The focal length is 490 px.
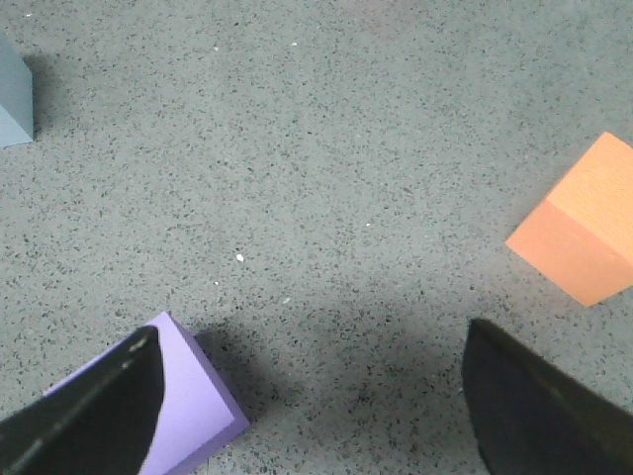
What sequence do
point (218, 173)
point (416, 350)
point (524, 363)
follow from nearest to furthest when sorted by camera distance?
point (524, 363)
point (416, 350)
point (218, 173)

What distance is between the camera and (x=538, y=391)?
7.9 cm

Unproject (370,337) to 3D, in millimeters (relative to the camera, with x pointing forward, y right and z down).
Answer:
(284, 33, 65)

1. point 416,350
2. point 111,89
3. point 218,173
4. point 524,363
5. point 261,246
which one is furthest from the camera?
point 111,89

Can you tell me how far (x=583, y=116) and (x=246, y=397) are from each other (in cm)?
29.7

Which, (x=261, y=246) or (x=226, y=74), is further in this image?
(x=226, y=74)

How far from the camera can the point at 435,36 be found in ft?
1.236

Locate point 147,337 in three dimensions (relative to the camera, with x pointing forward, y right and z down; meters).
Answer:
(0.095, -0.032, 0.022)

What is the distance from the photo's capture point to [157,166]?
327 mm

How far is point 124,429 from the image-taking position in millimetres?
86

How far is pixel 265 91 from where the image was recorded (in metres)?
0.353

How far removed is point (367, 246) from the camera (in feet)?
1.005

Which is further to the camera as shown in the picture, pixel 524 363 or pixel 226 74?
pixel 226 74

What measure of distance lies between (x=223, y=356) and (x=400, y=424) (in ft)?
0.343

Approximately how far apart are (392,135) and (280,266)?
0.403 feet

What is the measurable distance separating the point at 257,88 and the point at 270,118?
28mm

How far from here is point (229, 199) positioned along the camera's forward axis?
31.8cm

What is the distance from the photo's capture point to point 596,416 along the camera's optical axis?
7.1 cm

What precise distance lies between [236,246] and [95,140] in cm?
12.7

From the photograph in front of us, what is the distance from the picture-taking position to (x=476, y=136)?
0.341m

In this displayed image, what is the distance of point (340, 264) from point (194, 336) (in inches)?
3.80

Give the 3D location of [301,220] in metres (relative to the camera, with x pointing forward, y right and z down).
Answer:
(0.313, -0.008, -0.004)
